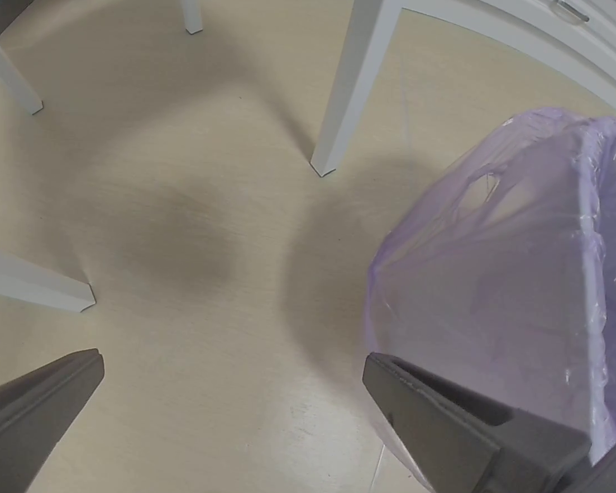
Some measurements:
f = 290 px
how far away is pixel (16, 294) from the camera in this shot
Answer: 6.1 in or so.
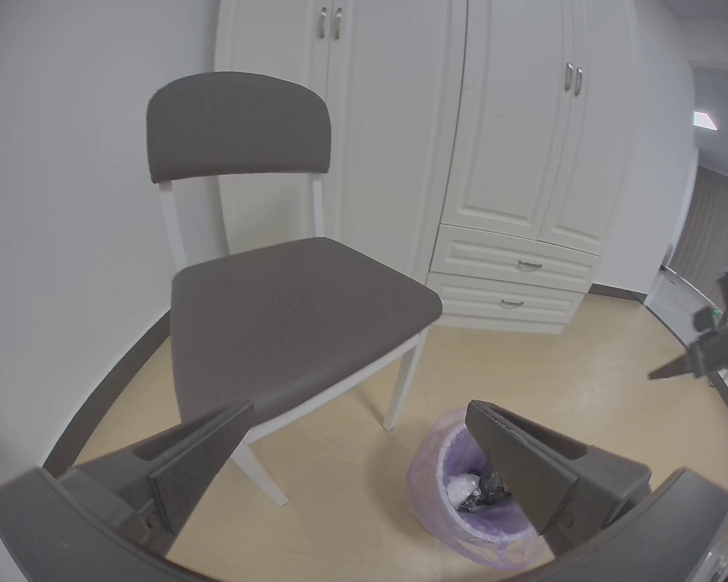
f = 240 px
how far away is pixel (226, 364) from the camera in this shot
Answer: 8.7 in or so.
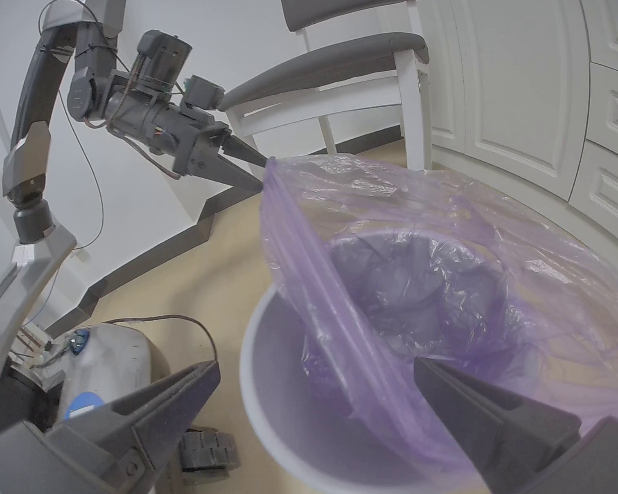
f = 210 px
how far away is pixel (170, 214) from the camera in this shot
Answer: 30.6 in or so.
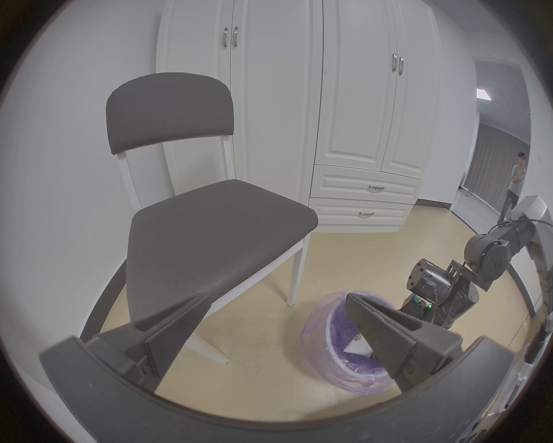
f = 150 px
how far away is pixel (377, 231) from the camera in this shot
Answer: 38.3 in or so.
